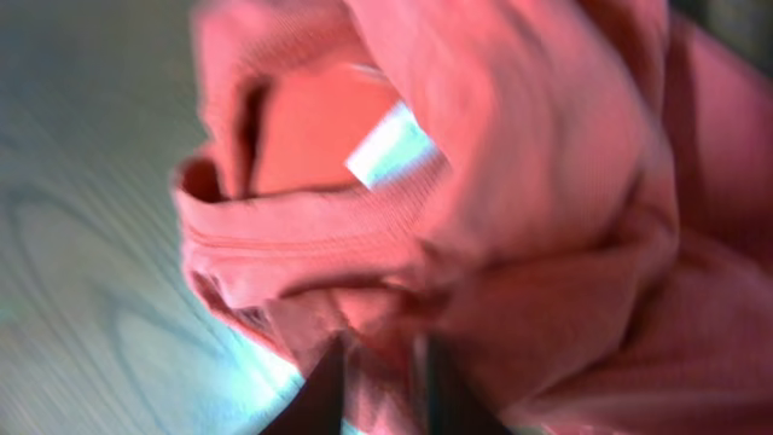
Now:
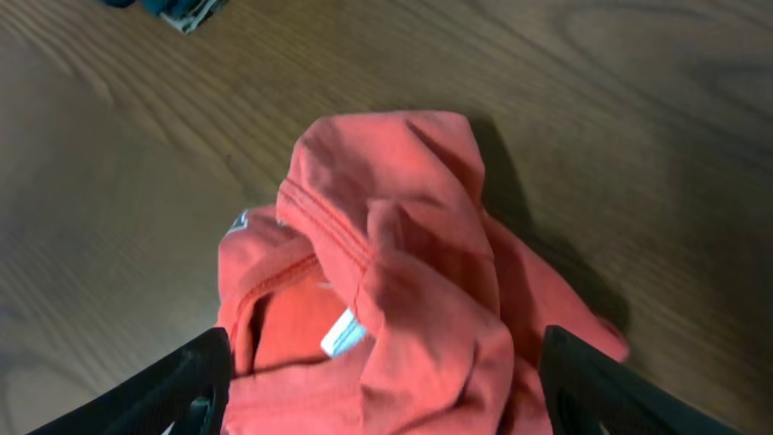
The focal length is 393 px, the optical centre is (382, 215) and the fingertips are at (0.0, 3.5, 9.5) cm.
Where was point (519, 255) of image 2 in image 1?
[690, 47]
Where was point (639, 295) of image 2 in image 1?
out of view
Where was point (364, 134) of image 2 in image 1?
out of view
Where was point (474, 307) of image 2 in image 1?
[633, 87]
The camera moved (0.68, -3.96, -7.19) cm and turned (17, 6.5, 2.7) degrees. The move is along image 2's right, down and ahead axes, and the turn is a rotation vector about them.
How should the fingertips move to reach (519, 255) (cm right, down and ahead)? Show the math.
Same point in image 1: (690, 47)
Lens distortion: small
Without the rotation = (690, 47) rotated by (-17, -6.5, -2.7) degrees = (600, 169)
Shift in y = 169 - 255 = -86 px
Pixels from centre = 169 - 215 = -46 px
Depth = (focal length * move down - pixels from centre * move ahead) / shift = (393 * (-3.96) - (-46) * (-7.19)) / (-86) = (-1556.28 - 330.74) / (-86) = -1887.02 / (-86) = 21.9 cm
Right of the camera = (x - centre x) * depth / focal length = (519 - 382) * 21.9 / 393 = 7.6 cm
Down from the camera = (y - centre y) * depth / focal length = (255 - 215) * 21.9 / 393 = 2.2 cm
From the fingertips = (right, down, depth) - fingertips = (7.6, 2.2, 21.9) - (0.0, 3.5, 9.5) = (7.6, -1.3, 12.4) cm
If I closed now, would that point be between the fingertips? no
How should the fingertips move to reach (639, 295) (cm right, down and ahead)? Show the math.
Same point in image 1: out of view, so can't triangulate
Estimated depth ~ 24.1 cm
Right of the camera = (x - centre x) * depth / focal length = (639 - 382) * 24.1 / 393 = 15.8 cm
Down from the camera = (y - centre y) * depth / focal length = (295 - 215) * 24.1 / 393 = 4.9 cm
From the fingertips = (right, down, depth) - fingertips = (15.8, 4.9, 24.1) - (0.0, 3.5, 9.5) = (15.8, 1.4, 14.6) cm
If I closed now, would that point be between the fingertips? no
